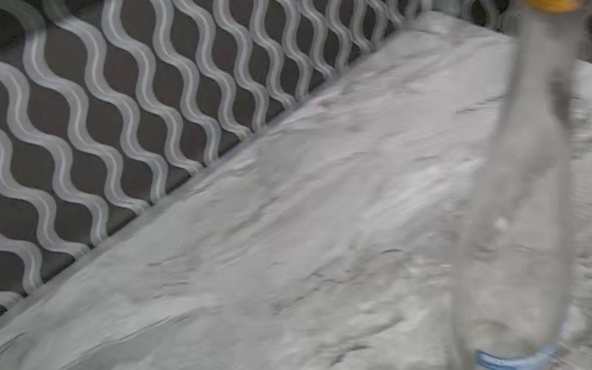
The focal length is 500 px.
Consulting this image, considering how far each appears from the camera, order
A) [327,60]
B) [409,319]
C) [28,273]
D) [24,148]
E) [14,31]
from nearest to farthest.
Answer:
[409,319] < [14,31] < [24,148] < [28,273] < [327,60]

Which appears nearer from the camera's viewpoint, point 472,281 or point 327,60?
point 472,281

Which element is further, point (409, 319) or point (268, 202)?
point (268, 202)

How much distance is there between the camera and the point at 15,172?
54.5cm

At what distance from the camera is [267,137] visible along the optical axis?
2.204 ft

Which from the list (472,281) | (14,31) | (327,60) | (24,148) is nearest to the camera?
(472,281)

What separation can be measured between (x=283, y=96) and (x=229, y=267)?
28.3 cm

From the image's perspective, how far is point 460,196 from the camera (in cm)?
53.6

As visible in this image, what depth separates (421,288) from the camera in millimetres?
469

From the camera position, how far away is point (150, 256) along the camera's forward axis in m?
0.575

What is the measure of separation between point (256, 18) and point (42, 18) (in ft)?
0.806

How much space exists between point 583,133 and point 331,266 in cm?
33.1

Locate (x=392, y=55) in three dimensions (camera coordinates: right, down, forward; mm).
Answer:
(148, -183, 749)

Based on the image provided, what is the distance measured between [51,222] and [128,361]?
19.1 centimetres

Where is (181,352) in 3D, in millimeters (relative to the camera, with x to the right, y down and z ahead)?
(-105, 147, 482)

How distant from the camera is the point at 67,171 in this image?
57.8 centimetres

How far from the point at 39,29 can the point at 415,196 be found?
40.7 cm

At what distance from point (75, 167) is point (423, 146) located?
39.8cm

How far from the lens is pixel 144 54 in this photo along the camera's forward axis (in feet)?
1.907

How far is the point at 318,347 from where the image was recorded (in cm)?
45.3

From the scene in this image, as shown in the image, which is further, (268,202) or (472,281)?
(268,202)

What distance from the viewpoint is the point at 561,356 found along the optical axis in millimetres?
395

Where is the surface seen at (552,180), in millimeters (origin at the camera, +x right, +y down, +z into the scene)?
(130, -2, 242)
